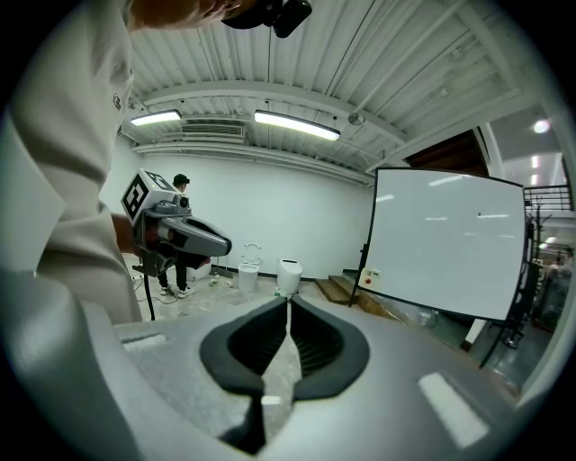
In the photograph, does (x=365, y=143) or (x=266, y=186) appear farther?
(x=266, y=186)

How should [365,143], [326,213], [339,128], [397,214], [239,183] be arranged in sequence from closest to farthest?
[397,214] → [339,128] → [365,143] → [239,183] → [326,213]

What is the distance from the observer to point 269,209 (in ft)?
9.340

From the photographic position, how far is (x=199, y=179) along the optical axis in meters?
2.614

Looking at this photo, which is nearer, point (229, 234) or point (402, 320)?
point (402, 320)

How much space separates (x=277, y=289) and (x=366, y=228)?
2.621 meters

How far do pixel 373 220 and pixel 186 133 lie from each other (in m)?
3.295

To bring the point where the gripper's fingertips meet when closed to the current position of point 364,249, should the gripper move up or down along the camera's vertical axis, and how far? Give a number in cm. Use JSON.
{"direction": "down", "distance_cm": 9.7}

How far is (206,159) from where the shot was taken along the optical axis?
262.0 cm

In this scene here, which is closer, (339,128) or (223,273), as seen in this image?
(339,128)

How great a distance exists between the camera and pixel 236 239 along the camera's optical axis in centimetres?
276.0

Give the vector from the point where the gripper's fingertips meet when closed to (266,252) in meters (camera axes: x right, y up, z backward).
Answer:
(-0.489, -0.461, -2.754)

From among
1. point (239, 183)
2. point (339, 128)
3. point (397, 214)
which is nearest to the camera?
point (397, 214)

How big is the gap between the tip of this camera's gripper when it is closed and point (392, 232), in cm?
96.0

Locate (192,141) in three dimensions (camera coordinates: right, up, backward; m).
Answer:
(-2.034, 1.809, -2.171)

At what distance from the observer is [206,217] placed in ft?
8.730

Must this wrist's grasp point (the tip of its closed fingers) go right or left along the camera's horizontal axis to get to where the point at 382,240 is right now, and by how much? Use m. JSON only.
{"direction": "right", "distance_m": 0.633}

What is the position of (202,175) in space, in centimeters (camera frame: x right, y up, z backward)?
(-197.4, 120.4, -262.0)

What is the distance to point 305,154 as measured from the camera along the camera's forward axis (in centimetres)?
285.8

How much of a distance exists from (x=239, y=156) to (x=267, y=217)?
4.947ft

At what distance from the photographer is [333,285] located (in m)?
2.674

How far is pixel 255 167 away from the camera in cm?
278.0

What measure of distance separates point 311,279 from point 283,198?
1956 millimetres

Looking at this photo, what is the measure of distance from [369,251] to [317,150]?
2.496 m

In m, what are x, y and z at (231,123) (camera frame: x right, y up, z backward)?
(-1.036, 1.869, -1.951)

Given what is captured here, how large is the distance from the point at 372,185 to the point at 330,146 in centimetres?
150.5

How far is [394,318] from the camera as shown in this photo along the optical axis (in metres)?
1.317
